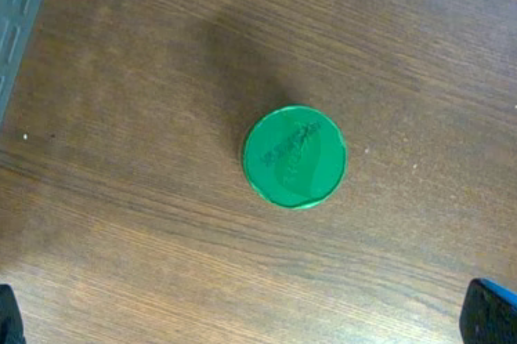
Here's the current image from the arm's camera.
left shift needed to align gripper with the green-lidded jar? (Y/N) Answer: N
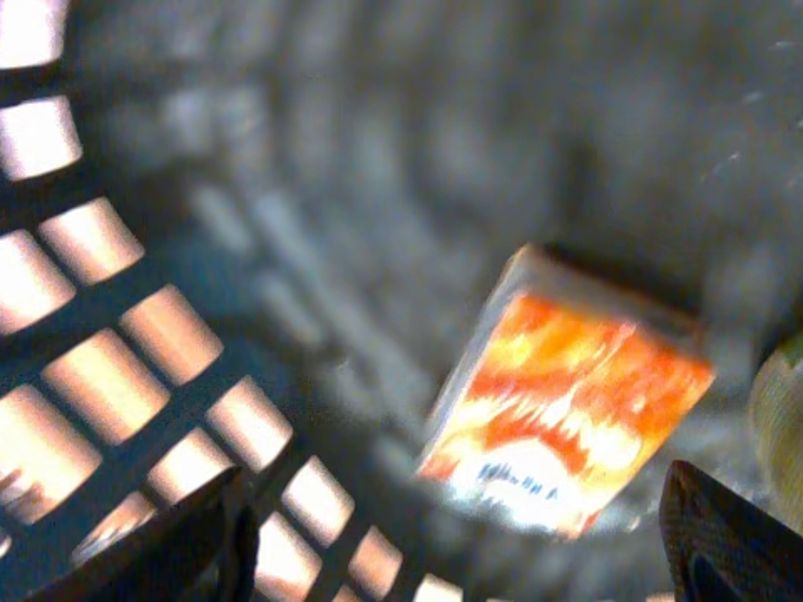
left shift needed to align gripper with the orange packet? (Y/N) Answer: N
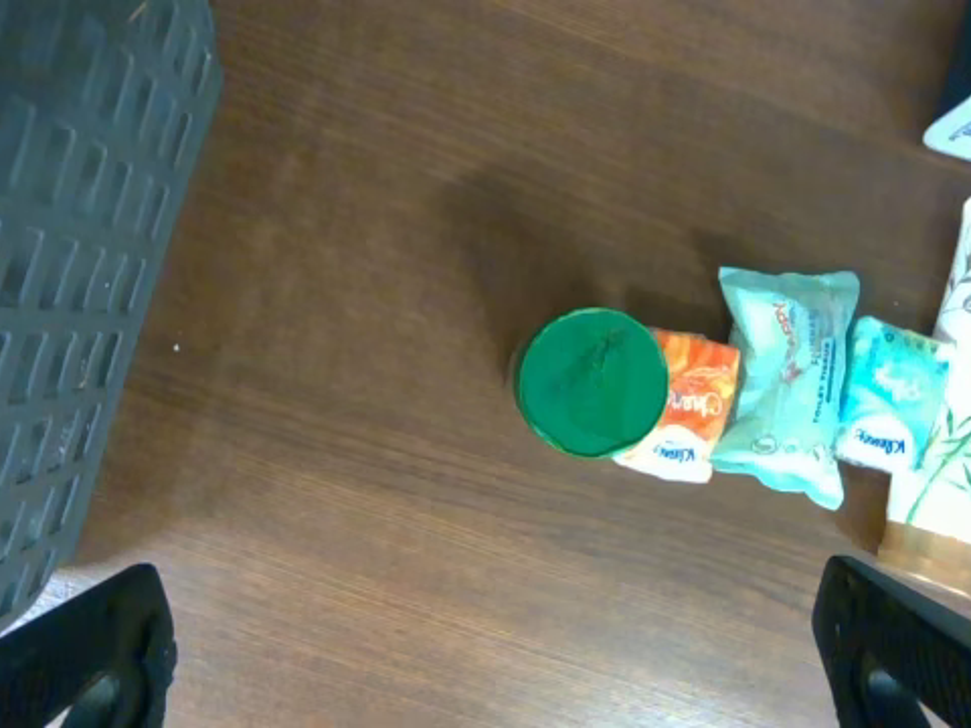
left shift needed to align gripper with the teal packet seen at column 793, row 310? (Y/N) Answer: N
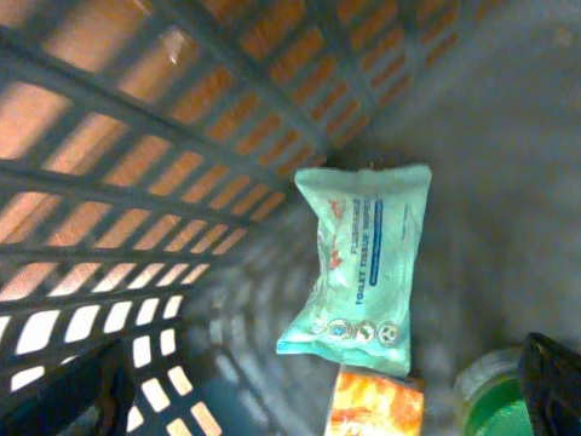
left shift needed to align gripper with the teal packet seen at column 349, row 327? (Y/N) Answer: N
